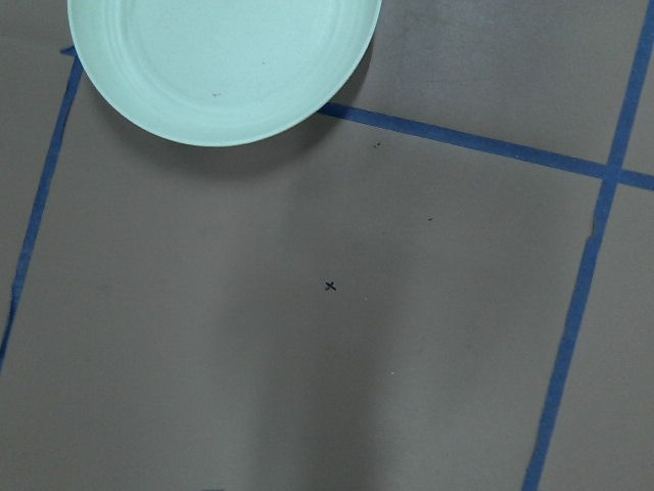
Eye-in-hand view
Relative to the camera, point (312, 65) sits at a depth of 34.4cm.
The distance from the camera to point (285, 356) is 34.7cm.
In this image, the depth of point (140, 400) is roughly 35.8cm.
